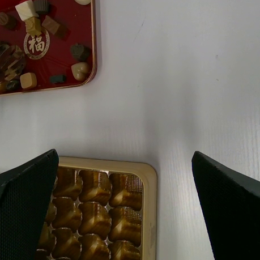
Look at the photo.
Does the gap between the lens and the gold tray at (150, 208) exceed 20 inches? no
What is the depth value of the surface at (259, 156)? 10.2 inches
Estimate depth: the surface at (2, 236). 3.3 inches
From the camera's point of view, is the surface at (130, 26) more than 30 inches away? no
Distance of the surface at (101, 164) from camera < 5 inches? no
